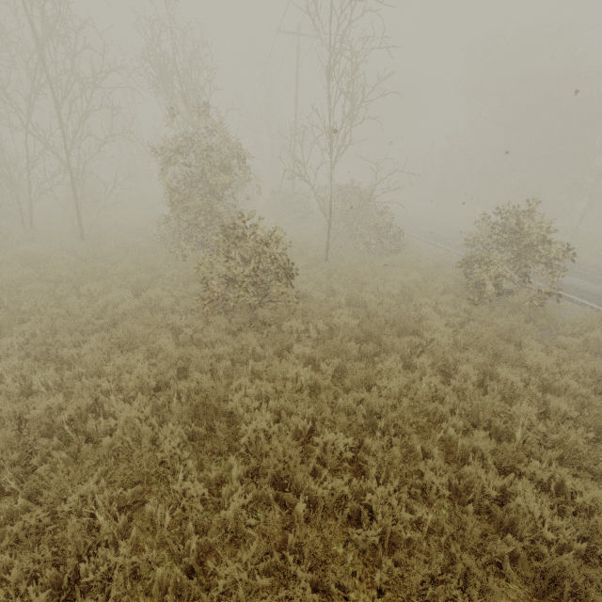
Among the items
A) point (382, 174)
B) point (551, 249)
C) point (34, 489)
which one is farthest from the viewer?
point (382, 174)

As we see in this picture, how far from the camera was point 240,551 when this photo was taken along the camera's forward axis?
335 cm

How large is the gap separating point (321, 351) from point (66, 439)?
14.7 ft

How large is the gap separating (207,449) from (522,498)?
4.14 metres

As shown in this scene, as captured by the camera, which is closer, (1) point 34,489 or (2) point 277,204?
(1) point 34,489

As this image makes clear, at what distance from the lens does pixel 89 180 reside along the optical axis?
24.9m

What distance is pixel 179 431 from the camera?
4387 millimetres

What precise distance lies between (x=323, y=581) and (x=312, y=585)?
5.0 inches

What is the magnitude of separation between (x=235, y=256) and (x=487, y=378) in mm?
6177

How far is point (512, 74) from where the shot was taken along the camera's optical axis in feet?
94.5

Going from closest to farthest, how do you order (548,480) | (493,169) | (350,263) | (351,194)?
(548,480) < (350,263) < (351,194) < (493,169)

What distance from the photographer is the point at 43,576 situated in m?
2.83

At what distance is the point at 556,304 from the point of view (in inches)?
414

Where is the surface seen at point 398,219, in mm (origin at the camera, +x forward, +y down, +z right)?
(26906, -7273, 8702)

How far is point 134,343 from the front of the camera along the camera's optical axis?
20.8 feet

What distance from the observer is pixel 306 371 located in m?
5.73

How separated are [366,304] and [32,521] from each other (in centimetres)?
810

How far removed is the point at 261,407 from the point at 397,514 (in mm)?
2477

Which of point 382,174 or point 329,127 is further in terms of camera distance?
point 382,174

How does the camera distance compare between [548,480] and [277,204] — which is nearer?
[548,480]

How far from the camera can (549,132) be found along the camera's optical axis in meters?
26.5

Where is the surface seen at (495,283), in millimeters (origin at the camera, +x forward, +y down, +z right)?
(9570, -553, 6176)
